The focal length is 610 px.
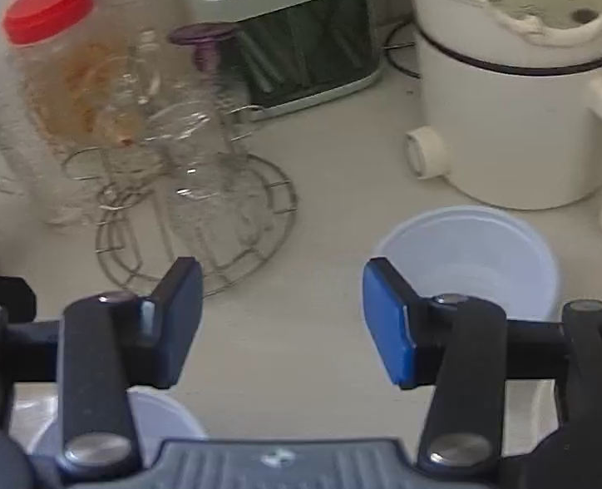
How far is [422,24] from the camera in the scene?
39.7cm

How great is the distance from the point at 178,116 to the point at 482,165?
0.720 ft

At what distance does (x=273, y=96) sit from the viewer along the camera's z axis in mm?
575

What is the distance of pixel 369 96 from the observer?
58.6 centimetres

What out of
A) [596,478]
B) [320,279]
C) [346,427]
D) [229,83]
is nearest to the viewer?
[596,478]

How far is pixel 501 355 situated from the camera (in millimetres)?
81

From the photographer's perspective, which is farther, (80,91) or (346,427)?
(80,91)

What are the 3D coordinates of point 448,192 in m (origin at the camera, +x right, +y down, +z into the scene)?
(0.118, -0.039, 0.482)

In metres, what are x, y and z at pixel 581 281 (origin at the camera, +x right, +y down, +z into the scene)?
(0.194, 0.032, 0.399)

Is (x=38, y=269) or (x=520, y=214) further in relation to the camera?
(x=38, y=269)

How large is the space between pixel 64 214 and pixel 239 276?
18.0 centimetres

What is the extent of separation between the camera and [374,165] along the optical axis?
518 millimetres

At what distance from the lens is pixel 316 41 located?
1.799ft

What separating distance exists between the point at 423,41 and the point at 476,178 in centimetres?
11.0

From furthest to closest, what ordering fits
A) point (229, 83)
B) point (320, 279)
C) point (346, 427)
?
1. point (229, 83)
2. point (320, 279)
3. point (346, 427)

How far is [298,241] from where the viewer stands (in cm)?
47.7

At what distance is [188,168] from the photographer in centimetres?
40.5

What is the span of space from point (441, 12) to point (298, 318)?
8.90 inches

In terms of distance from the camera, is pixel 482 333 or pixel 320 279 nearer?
pixel 482 333

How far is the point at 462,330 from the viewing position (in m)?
0.09

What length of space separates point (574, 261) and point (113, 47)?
1.359 ft

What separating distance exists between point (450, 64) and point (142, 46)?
0.26 m

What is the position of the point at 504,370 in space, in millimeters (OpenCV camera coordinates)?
(26, 17, 77)
